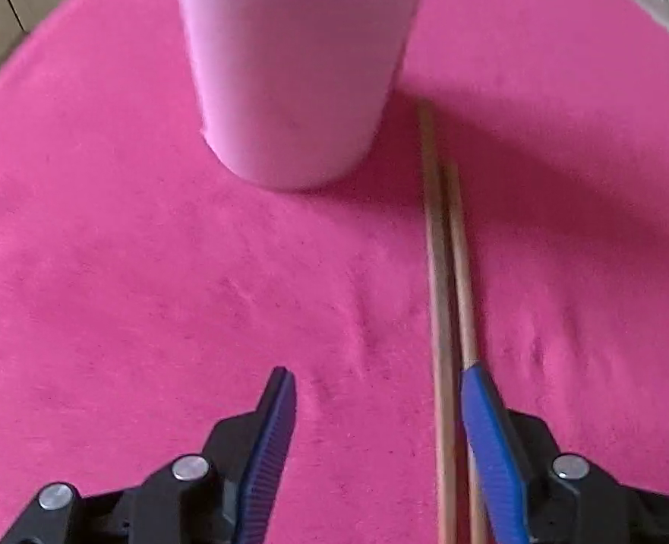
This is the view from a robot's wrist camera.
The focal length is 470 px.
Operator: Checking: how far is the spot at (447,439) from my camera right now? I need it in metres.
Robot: 0.169 metres.
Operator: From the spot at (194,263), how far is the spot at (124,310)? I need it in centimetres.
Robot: 3.5 centimetres.
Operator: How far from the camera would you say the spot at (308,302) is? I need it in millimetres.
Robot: 184 millimetres.
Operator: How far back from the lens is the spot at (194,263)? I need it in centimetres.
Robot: 18.4 centimetres.
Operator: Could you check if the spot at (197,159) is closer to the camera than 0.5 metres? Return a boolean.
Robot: True
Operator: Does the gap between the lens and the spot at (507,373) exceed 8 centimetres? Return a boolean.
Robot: True
